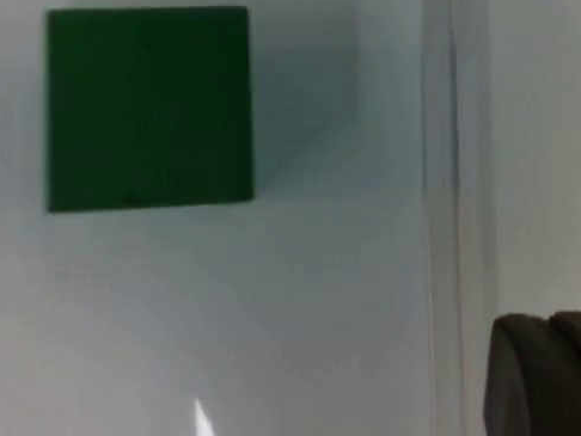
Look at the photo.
- In the real world, how wide is the green cube (inches)? Digits only.
= 2.0
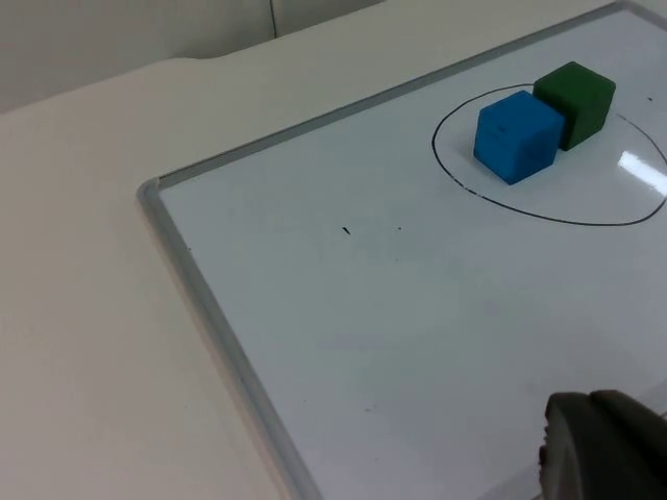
- In the real world, how wide is the blue cube near (519, 130) (inches)? Digits only.
= 3.1
